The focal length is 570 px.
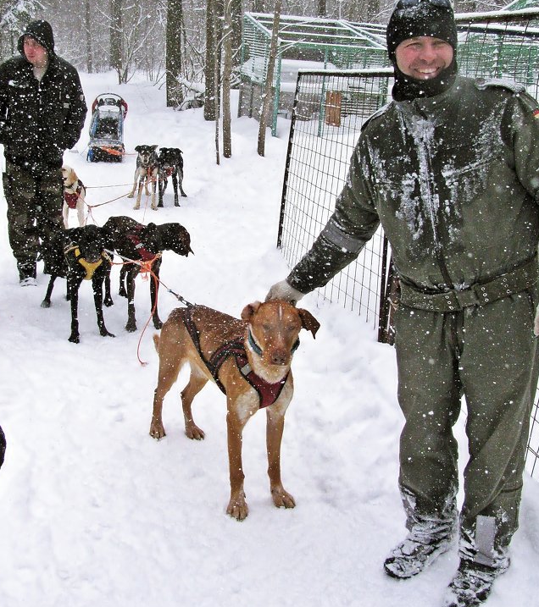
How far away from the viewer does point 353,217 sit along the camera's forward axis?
269 cm

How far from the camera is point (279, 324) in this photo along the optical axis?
2.89 meters

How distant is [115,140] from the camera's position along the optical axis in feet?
49.1

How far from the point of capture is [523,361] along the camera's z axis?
2213 millimetres

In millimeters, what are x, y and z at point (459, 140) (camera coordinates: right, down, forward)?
(728, -627, 2165)

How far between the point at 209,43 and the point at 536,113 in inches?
634

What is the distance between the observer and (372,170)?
2445 millimetres

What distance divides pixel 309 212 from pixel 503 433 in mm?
5606

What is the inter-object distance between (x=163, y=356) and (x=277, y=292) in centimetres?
129

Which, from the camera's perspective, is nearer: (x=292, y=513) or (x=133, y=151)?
(x=292, y=513)

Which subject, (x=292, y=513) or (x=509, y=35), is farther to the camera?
(x=509, y=35)

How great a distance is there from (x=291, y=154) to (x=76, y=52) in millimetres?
43008

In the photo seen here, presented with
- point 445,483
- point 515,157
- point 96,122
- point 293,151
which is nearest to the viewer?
point 515,157

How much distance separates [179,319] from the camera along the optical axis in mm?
3858

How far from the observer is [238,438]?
322 centimetres

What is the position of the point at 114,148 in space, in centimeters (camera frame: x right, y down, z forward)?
(-404, -405, 1463)

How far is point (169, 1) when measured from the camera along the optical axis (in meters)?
18.9

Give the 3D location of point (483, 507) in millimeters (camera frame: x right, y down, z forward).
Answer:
(883, 843, 2373)

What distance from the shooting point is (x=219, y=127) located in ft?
58.4

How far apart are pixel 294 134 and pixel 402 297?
5.55 metres

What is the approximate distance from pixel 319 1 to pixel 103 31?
26.2m

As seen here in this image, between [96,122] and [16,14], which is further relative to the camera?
[16,14]

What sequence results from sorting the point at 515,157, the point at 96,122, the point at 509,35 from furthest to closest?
the point at 96,122, the point at 509,35, the point at 515,157
